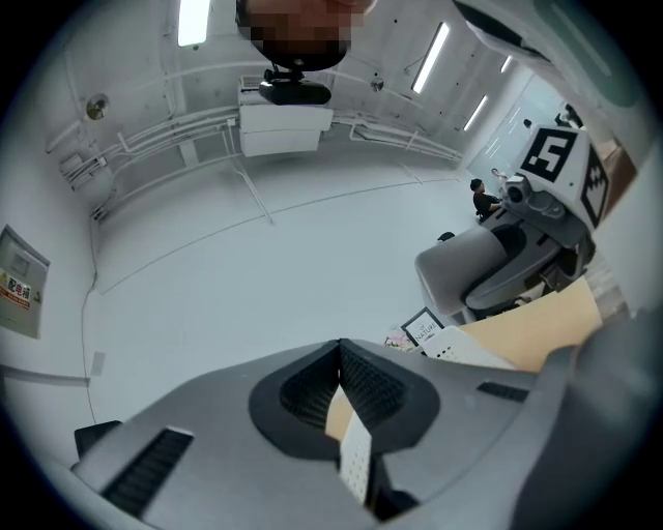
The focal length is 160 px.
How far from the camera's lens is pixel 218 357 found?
0.663m

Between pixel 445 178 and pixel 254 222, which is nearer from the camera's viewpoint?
pixel 254 222

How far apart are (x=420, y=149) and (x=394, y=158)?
0.608 metres

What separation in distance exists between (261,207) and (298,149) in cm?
90.9

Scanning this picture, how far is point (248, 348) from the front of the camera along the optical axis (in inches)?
29.07

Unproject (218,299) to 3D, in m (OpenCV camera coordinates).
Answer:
(-0.698, 0.221, 0.820)

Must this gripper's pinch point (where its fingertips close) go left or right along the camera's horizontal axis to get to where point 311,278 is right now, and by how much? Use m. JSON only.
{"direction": "left", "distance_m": 0.150}

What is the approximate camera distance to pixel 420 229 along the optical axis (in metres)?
1.636

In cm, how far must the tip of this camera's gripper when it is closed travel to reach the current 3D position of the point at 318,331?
85.4

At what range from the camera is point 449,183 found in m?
2.950

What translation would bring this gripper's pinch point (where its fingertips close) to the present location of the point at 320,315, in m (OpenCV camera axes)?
(-0.080, 0.265, 0.824)

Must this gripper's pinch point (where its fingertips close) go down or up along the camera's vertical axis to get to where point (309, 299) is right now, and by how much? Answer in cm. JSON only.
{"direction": "down", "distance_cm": 17.5}

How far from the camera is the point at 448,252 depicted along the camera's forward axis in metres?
0.153

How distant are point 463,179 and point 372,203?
4.720 meters

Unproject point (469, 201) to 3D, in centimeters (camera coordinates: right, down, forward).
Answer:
(326.0, -148.4, 285.8)

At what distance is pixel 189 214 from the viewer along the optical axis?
103.7cm

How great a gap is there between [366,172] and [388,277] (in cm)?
163.1

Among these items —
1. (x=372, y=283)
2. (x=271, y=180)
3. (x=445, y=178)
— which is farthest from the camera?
(x=445, y=178)

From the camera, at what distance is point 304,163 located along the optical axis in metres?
1.782

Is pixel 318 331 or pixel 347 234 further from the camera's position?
pixel 347 234

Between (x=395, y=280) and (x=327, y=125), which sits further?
(x=327, y=125)

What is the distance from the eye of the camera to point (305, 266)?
107.9 centimetres

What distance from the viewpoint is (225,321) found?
774 millimetres

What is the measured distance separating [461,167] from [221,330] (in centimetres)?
699.4

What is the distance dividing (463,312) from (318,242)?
1.473 meters

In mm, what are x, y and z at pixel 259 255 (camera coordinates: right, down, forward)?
(-511, -60, 1038)

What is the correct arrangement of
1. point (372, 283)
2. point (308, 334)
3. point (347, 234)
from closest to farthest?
point (308, 334) < point (372, 283) < point (347, 234)
